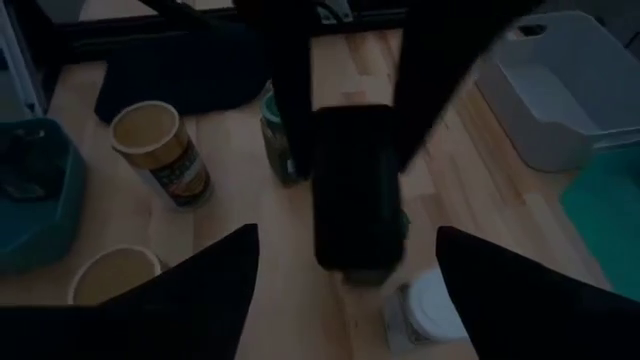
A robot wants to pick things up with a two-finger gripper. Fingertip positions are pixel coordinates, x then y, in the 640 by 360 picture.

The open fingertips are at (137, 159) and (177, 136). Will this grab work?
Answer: No

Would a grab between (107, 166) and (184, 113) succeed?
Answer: Yes

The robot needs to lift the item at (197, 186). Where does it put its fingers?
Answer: [[115, 170], [197, 127]]

